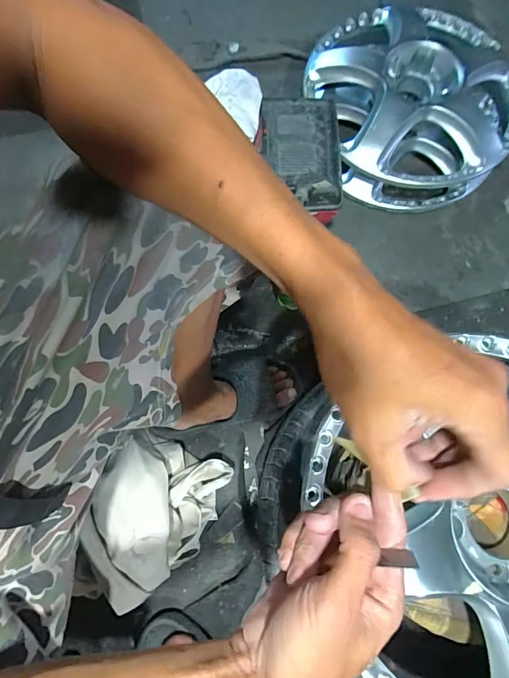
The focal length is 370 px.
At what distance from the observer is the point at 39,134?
818mm

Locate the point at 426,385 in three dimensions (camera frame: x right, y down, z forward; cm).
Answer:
(8.2, 2.2, 18.0)

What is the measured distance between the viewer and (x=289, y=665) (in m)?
0.198

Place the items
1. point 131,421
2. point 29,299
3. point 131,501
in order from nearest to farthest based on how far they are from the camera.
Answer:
point 29,299, point 131,421, point 131,501

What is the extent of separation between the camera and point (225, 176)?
19.1cm

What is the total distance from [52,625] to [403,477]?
0.371 m

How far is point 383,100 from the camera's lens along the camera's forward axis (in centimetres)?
68.6

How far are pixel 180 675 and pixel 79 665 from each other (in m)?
0.075

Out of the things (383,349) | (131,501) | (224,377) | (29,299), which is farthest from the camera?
(224,377)

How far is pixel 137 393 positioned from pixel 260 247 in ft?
0.676

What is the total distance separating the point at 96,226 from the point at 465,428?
252mm

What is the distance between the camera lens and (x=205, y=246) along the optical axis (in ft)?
1.001

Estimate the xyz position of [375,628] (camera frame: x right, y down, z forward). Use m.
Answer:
(0.069, 0.166, 0.217)

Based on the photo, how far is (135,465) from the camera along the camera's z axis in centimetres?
54.8

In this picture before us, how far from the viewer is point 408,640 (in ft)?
1.952

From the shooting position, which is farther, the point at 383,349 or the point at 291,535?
the point at 291,535

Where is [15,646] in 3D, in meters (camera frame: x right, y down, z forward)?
(-0.196, 0.251, 0.294)

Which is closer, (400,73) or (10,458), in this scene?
(10,458)

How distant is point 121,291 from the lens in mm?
260

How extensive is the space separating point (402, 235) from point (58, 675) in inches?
32.71

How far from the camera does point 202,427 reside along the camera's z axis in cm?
64.2

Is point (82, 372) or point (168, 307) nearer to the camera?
point (82, 372)

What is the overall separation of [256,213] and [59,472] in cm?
25.8
